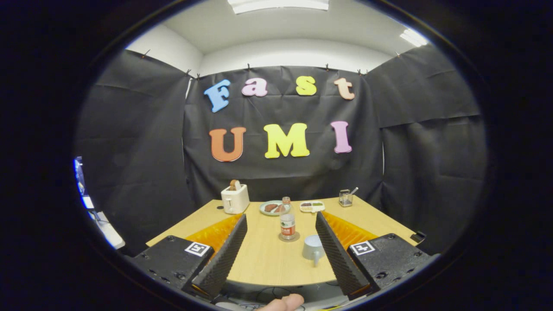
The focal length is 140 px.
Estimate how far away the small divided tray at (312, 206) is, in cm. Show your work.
Actual size ≈ 16.1 cm
Opposite edges: (299, 206), (325, 206)
Apparent size = 325 - 299 = 26 px
Depth = focal length × actual size / apparent size = 140 × 16.1 / 26 = 86.7 cm
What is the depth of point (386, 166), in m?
1.051
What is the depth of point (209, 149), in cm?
109.0
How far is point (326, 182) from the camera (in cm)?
110.4
